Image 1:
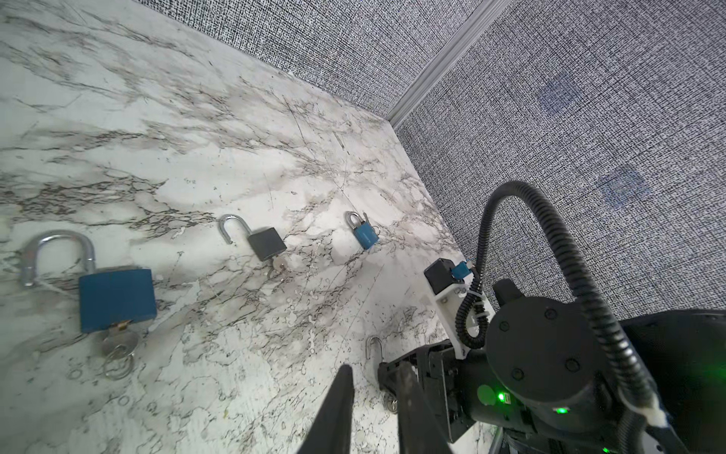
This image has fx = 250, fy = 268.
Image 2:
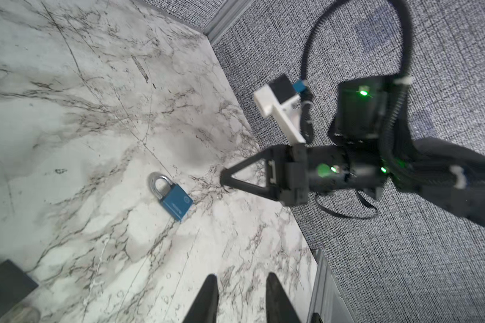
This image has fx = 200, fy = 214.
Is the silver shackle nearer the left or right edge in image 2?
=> Left
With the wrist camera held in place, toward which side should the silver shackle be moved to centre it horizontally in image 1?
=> Right
